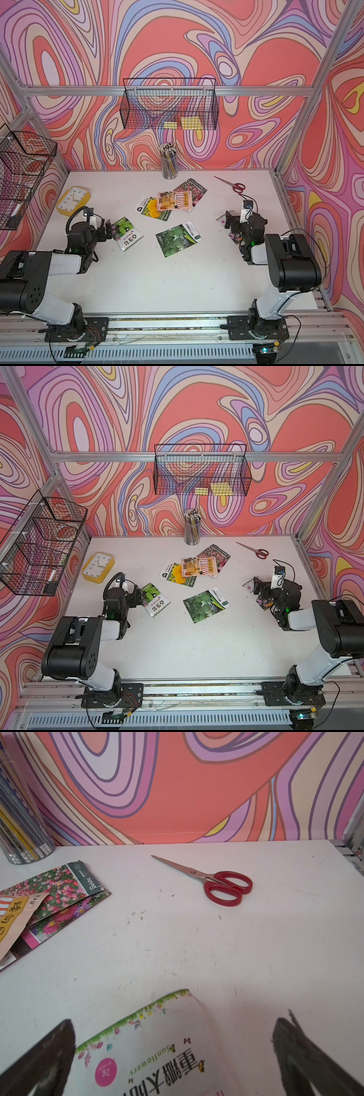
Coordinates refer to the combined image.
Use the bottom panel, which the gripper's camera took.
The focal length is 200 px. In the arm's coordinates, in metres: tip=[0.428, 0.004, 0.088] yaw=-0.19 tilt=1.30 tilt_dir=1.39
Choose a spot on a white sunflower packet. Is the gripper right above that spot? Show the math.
White sunflower packet: at (162, 1047)
Where the gripper would land: (180, 1071)
Error right in the picture ≈ -0.014 m
Error up in the picture ≈ 0.016 m
Picture right, in the arm's axes = (cos(yaw), sin(yaw)) = (cos(-0.19), sin(-0.19)) = (0.982, -0.189)
Picture up, in the arm's axes = (-sin(yaw), cos(yaw)) = (0.189, 0.982)
Move = error right * picture right + error up * picture up = -0.014 * (0.982, -0.189) + 0.016 * (0.189, 0.982) = (-0.011, 0.018) m
Target = tip + move = (0.428, 0.004) + (-0.011, 0.018) = (0.417, 0.022) m
Length of the move = sqrt((-0.011)^2 + 0.018^2) = 0.021 m
Lined up (within 0.02 m)? 0.021 >= 0.02, so no
